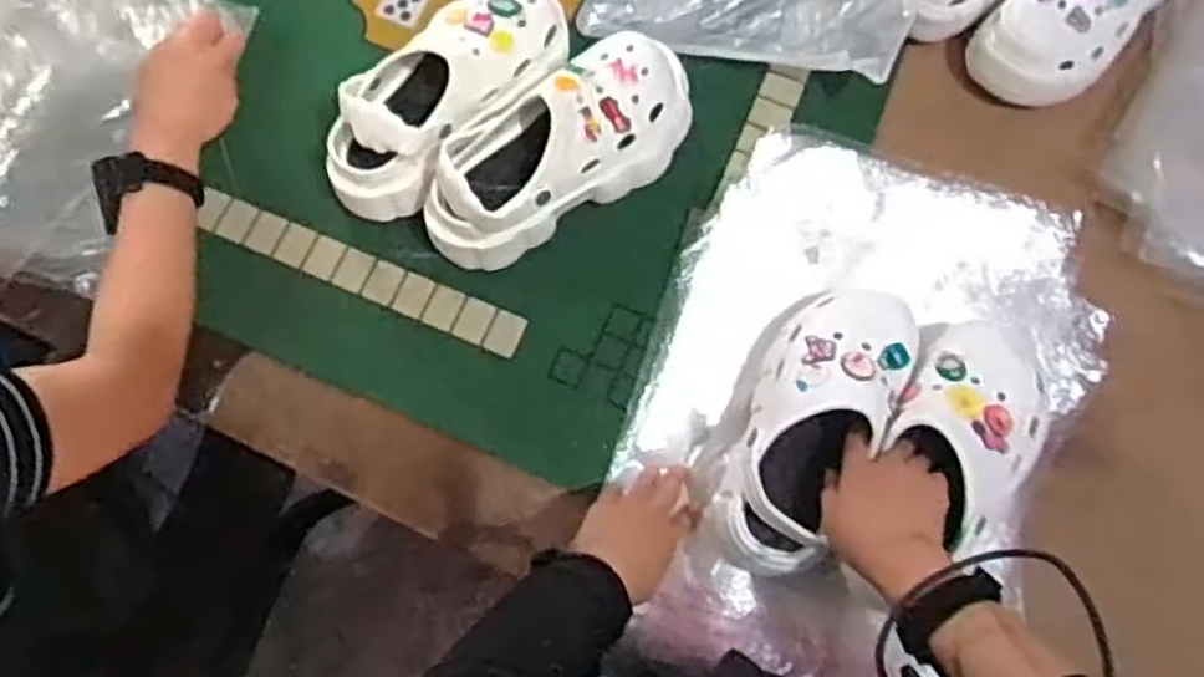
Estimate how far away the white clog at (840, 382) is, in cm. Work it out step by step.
Edge pixels: (875, 290), (742, 567)
Physical size: about 24.6 cm
Size in pixels = sqrt((875 - 742)^2 + (567 - 290)^2) = 307 px
Focal length: about 920 px
Distance from the camera = focal length * physical size / size in pixels = 920 * 24.6 / 307 = 73.7 cm
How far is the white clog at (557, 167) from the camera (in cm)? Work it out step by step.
Edge pixels: (428, 238), (686, 70)
Physical size: about 26.7 cm
Size in pixels = sqrt((686 - 428)^2 + (238 - 70)^2) = 308 px
Distance from the camera = focal length * physical size / size in pixels = 920 * 26.7 / 308 = 79.8 cm
